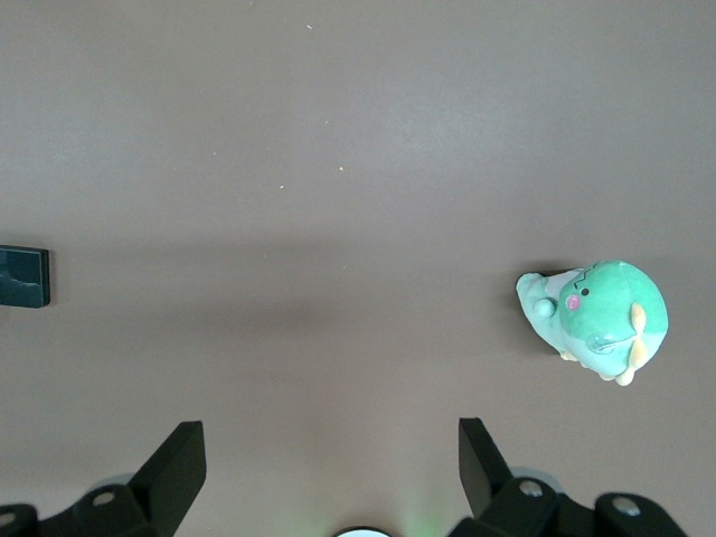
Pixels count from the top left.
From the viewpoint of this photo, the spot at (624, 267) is 45 cm away.
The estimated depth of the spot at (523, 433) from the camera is 66 cm.
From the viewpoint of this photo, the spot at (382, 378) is 64 cm away.
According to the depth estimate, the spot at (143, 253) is 60 cm from the camera.
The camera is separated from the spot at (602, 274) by 45 cm.
